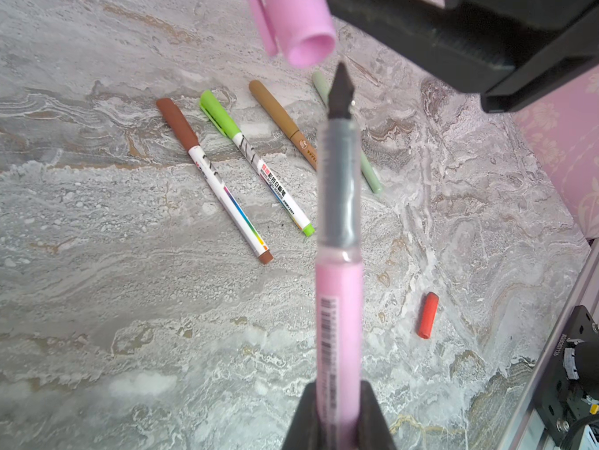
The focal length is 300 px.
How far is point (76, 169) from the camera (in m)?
0.19
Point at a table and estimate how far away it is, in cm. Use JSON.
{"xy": [57, 334], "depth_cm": 16.5}
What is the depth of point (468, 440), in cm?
27.7
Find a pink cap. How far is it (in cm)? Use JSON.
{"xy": [300, 22], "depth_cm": 6.4}
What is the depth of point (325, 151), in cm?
6.5
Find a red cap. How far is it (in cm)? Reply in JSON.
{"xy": [428, 316], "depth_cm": 28.8}
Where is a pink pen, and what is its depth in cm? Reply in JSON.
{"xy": [339, 316], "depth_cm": 6.7}
